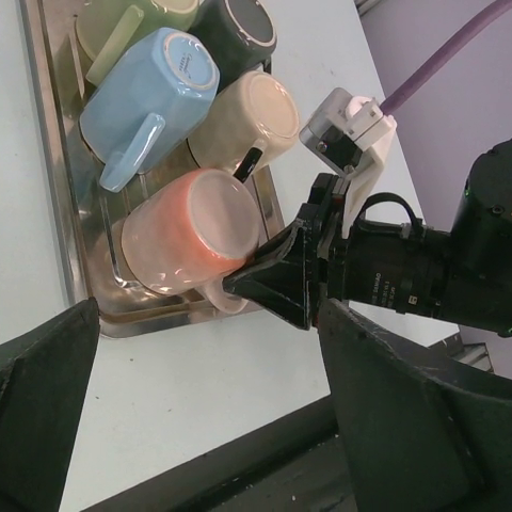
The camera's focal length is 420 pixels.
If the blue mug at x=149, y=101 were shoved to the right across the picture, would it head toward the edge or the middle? The middle.
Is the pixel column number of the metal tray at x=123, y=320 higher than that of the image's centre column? No.
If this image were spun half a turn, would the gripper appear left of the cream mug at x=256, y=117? No.
